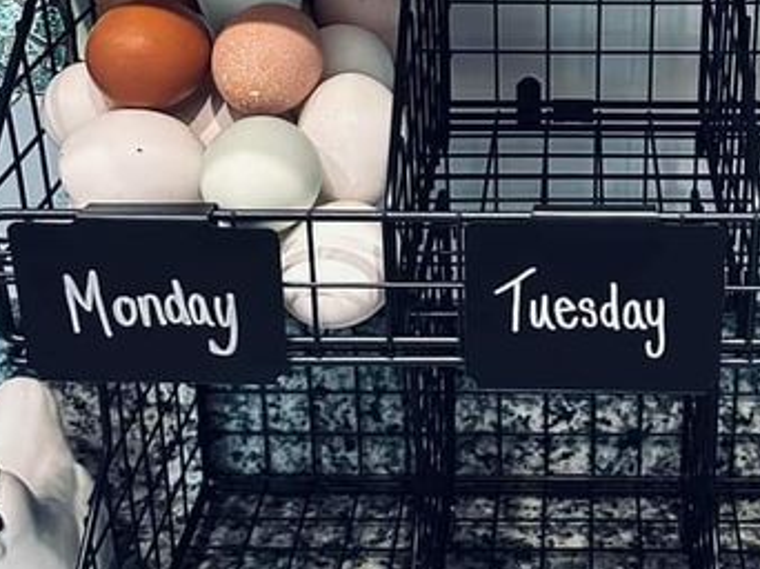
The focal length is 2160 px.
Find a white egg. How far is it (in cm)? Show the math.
Location: (132, 161)
Opposite edges: (61, 158), (201, 161)
Size in the image = sqrt((201 - 61)^2 + (161 - 158)^2) = 140 px
True size ≈ 5.0 cm
Distance from the camera = focal length * true size / size in the image = 2160 * 5.0 / 140 = 77.1 cm
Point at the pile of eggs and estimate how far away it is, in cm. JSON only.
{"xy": [243, 52], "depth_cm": 78.9}
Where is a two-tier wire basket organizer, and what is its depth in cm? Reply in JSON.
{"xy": [621, 72], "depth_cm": 96.8}
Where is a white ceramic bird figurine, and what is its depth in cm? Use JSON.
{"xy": [7, 527], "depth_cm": 88.2}
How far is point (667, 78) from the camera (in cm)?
96.8
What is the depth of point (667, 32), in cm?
96.5
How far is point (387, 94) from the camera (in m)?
0.810
